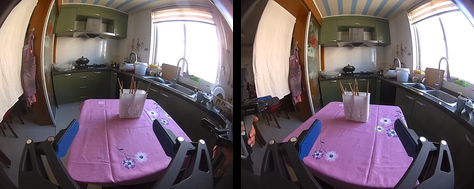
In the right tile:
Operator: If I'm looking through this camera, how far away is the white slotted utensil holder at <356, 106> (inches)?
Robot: 18.1
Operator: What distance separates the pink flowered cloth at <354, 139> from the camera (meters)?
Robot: 0.360
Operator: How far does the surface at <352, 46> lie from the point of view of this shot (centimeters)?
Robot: 203.0
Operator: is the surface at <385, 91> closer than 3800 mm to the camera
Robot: yes
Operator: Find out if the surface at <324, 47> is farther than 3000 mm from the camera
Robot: no
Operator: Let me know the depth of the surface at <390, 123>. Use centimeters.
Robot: 45.8
